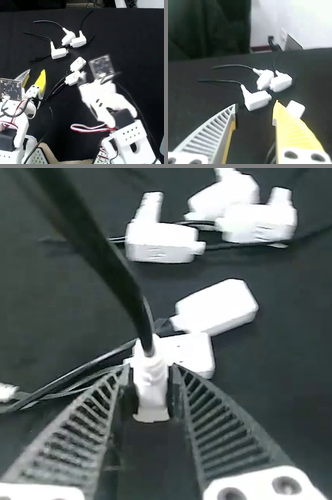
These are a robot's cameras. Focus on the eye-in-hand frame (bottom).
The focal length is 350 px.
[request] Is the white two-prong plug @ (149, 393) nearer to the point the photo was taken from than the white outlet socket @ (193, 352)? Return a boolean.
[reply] true
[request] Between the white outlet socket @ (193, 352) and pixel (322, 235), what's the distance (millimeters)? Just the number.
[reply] 163
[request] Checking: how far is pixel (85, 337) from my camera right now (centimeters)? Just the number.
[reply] 27.4
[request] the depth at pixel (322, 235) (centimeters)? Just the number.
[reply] 29.9
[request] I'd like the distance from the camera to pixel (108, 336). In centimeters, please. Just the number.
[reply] 27.2
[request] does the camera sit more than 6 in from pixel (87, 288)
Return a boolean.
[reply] true
